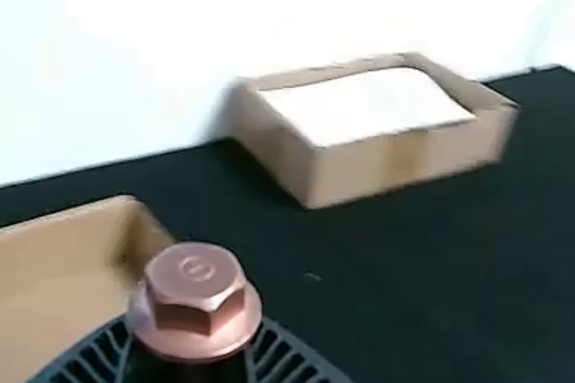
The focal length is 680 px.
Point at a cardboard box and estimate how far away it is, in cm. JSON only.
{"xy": [321, 174], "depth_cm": 45.0}
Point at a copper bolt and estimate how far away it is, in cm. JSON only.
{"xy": [192, 308], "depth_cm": 10.4}
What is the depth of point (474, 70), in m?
0.653
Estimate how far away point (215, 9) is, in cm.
46.8
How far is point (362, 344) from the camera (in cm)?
37.9
